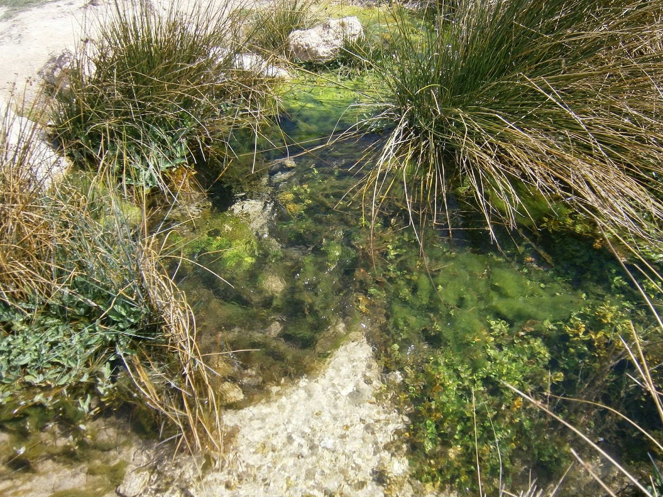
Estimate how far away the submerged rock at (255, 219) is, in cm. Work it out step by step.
Edge pixels: (228, 210), (273, 210)
True size ≈ 24.8 cm
Apparent size = 273 - 228 = 45 px
Focal length ≈ 490 px
Depth = focal length · true size / apparent size = 490 · 24.8 / 45 = 270.0 cm
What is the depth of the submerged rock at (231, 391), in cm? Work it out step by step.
Edge pixels: (219, 394), (244, 394)
True size ≈ 9.8 cm
Apparent size = 244 - 219 = 25 px
Depth = focal length · true size / apparent size = 490 · 9.8 / 25 = 192.1 cm
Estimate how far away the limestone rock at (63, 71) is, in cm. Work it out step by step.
Edge pixels: (38, 76), (97, 50)
True size ≈ 36.2 cm
Apparent size = √((97 - 38)² + (76 - 50)²) = 64 px
Depth = focal length · true size / apparent size = 490 · 36.2 / 64 = 277.2 cm
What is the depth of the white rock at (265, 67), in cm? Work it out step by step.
Edge pixels: (234, 58), (289, 73)
True size ≈ 39.5 cm
Apparent size = √((289 - 234)² + (73 - 58)²) = 57 px
Depth = focal length · true size / apparent size = 490 · 39.5 / 57 = 339.6 cm
